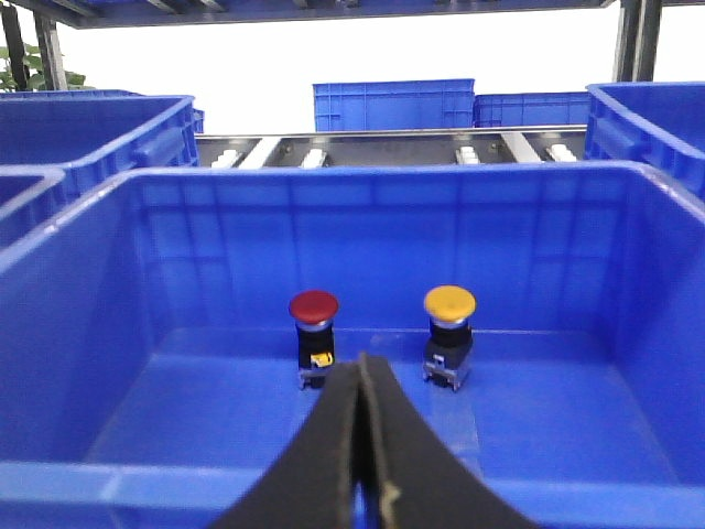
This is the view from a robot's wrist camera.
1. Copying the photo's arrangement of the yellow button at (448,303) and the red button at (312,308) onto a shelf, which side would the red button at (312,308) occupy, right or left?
Left.
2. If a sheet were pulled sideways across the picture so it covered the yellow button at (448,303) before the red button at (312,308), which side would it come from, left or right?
Right.
